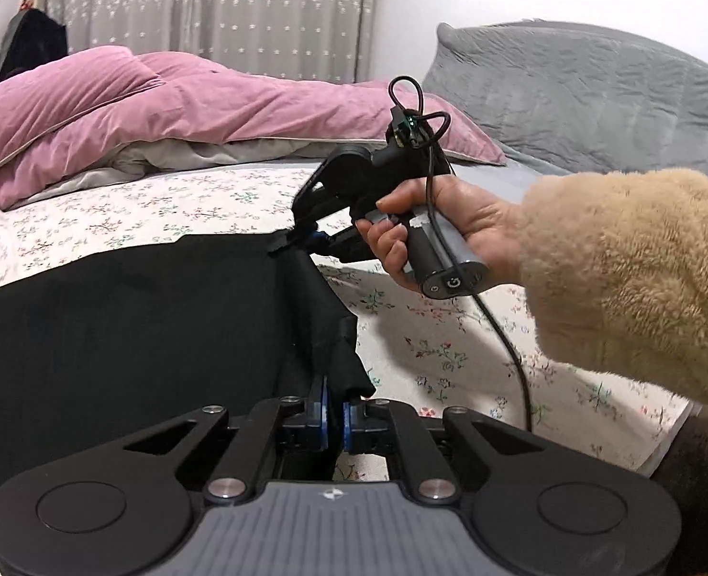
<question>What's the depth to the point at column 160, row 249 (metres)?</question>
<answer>0.328</answer>
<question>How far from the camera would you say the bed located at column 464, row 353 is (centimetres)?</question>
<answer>27.9</answer>
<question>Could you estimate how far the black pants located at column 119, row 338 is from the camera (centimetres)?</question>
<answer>22.4</answer>
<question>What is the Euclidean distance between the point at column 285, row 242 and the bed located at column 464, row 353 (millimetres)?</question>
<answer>196</answer>
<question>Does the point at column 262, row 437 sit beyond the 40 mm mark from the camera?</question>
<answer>yes</answer>
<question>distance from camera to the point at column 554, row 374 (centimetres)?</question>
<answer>26.8</answer>
